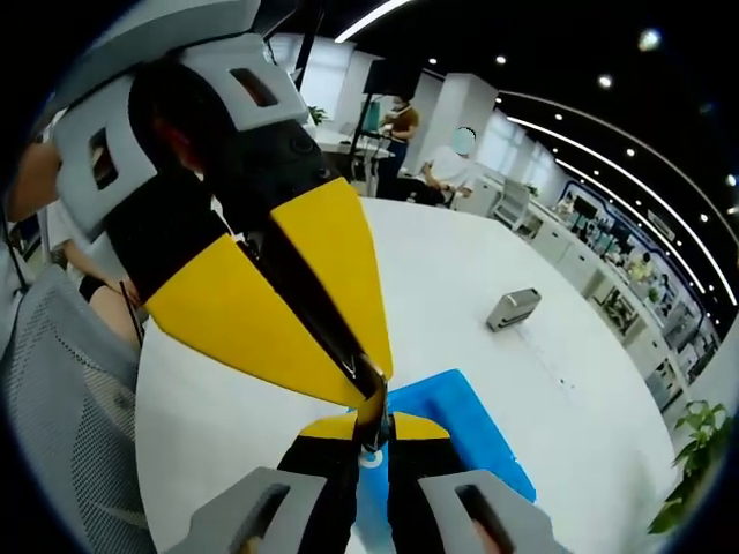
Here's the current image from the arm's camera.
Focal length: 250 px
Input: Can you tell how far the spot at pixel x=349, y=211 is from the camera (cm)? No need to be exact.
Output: Somewhere near 6 centimeters.
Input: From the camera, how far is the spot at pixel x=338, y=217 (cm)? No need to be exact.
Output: 5 centimeters, roughly.
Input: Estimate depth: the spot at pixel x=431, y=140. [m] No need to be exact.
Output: About 3.03 meters from the camera.
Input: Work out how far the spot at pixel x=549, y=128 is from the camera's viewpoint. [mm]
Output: Depth: 2906 millimeters.
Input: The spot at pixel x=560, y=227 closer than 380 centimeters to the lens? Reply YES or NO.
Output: YES
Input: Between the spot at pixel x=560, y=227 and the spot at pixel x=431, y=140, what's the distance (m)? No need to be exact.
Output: 2.20 meters or so.
